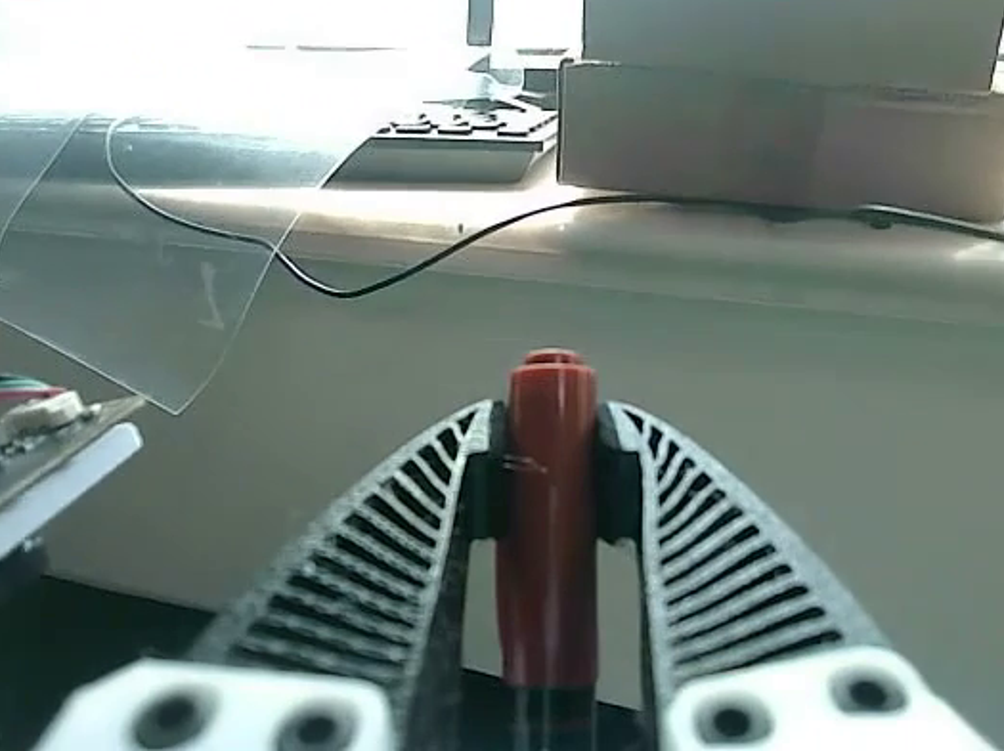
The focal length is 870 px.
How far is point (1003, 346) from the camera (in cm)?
32.2
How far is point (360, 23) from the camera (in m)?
0.634
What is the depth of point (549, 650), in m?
0.124
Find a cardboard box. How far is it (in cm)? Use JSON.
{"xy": [674, 130], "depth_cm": 34.8}
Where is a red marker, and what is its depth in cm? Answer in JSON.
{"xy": [545, 551], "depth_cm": 12.6}
